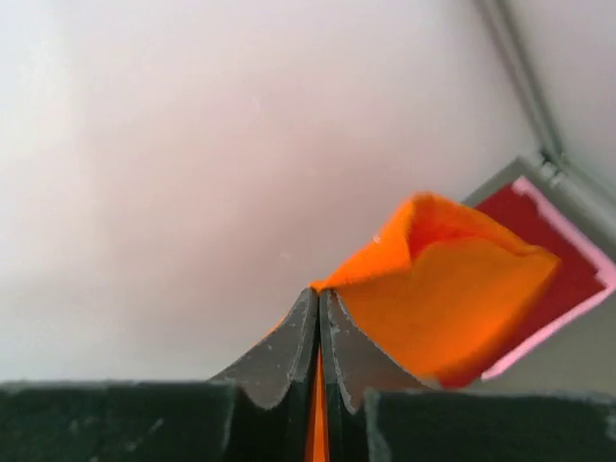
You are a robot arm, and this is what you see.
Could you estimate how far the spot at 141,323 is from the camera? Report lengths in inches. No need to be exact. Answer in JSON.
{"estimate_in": 28}

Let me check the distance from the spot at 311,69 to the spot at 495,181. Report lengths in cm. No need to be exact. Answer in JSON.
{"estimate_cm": 38}

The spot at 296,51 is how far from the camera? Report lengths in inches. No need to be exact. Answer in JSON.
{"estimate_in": 20}

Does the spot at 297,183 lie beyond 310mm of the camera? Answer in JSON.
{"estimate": true}

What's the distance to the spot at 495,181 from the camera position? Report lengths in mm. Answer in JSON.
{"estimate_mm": 734}

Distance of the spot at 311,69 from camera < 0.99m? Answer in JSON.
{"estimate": true}

